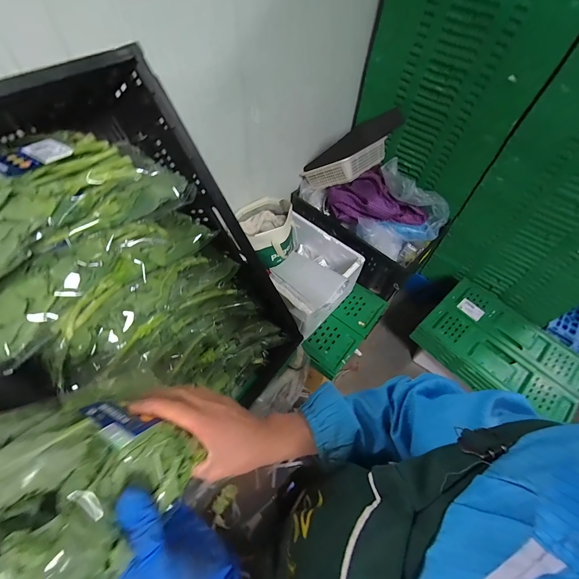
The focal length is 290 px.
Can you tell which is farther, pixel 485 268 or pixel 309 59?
pixel 485 268

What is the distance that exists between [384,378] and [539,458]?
52.94 inches

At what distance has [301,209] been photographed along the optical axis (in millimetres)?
1271

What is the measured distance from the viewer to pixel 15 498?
0.189 m

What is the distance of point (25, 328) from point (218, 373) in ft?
1.027

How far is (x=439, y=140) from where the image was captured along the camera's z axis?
1129 mm

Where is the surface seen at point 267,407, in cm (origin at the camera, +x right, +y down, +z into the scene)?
(-6.7, 36.1, 89.3)

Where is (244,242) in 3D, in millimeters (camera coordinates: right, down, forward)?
(-87, -92, 559)

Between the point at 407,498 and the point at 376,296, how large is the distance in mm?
999

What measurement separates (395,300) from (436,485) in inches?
56.30

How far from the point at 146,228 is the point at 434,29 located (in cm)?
109.4

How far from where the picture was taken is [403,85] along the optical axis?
41.27 inches

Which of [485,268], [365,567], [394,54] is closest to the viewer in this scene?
[365,567]

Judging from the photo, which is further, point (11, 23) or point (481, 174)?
point (481, 174)

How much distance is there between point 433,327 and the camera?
1.208 meters

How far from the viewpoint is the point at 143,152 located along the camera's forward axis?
54.6 centimetres

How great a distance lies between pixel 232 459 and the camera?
0.316 meters

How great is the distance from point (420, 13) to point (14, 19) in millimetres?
1057

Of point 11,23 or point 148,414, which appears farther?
point 11,23

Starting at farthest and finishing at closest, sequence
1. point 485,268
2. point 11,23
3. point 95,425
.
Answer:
point 485,268 > point 11,23 > point 95,425

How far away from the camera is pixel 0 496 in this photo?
186 millimetres

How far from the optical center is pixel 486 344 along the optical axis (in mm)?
1149

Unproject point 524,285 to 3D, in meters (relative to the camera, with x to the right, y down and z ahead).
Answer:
(1.005, -0.018, 1.236)
